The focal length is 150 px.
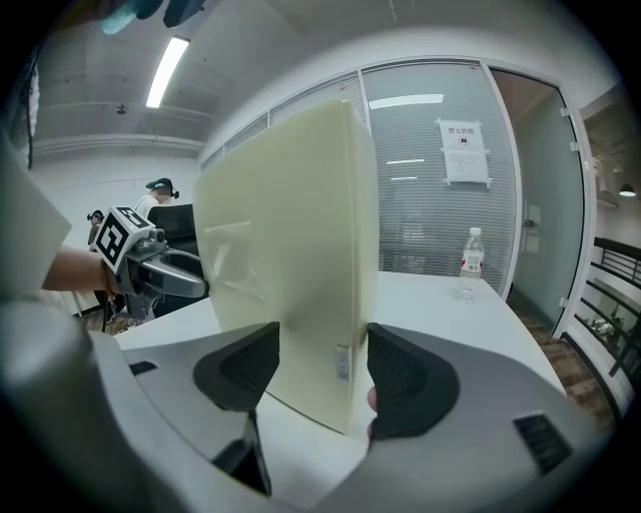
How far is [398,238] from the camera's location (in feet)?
3.51

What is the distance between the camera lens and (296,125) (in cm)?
7.0

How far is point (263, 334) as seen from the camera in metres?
0.07

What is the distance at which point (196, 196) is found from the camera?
12.9 centimetres

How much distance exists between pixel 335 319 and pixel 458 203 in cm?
122.1

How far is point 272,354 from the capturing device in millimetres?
80

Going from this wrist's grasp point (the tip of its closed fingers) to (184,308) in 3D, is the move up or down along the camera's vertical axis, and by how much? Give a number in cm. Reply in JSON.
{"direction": "down", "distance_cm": 13.8}

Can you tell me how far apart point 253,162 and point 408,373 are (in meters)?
0.14

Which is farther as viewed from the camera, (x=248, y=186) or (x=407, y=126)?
(x=407, y=126)

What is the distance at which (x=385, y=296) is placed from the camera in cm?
47.7

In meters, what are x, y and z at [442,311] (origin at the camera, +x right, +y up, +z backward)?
(0.339, -0.162, -0.346)

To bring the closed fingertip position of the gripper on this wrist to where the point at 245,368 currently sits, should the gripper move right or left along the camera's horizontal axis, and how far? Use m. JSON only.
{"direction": "left", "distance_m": 0.028}

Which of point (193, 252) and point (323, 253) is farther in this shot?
point (193, 252)

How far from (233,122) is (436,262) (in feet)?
10.14

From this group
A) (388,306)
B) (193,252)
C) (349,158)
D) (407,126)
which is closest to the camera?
(349,158)

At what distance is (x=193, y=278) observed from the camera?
0.16 m

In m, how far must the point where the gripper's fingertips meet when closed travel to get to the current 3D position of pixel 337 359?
0.03

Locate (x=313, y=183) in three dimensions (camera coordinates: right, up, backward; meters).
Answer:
(-0.004, 0.036, -0.074)

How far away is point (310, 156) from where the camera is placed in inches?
2.81

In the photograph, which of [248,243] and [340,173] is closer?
[340,173]

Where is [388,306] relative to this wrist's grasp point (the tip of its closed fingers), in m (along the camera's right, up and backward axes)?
(0.205, -0.103, -0.310)

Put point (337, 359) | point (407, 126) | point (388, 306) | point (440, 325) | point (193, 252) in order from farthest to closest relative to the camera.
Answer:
point (407, 126) → point (193, 252) → point (388, 306) → point (440, 325) → point (337, 359)

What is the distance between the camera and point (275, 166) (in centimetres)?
8.2

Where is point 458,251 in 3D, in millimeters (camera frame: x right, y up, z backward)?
(966, 12, -861)

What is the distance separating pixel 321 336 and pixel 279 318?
3.2cm

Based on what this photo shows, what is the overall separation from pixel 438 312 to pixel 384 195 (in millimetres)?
931

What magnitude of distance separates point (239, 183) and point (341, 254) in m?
0.09
